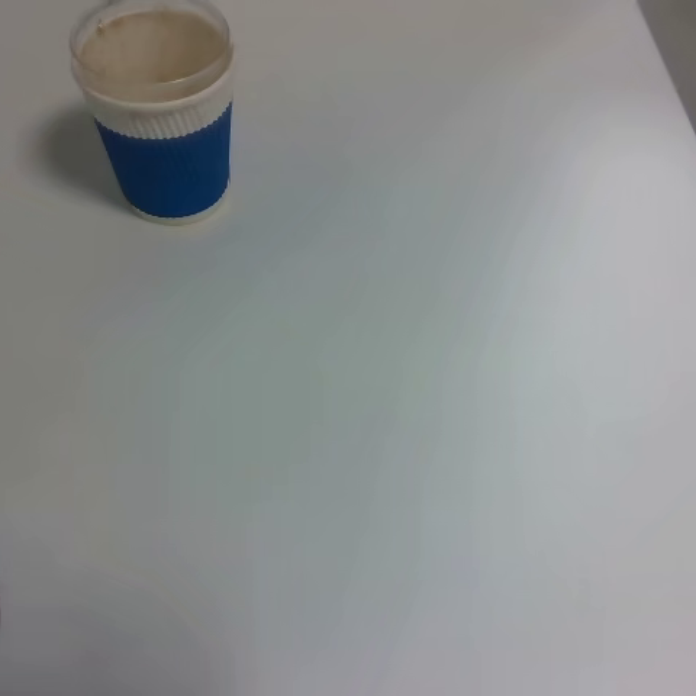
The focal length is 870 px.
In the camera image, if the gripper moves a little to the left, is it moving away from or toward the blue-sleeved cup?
Toward.
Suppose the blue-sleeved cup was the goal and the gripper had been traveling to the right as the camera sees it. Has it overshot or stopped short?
Overshot.
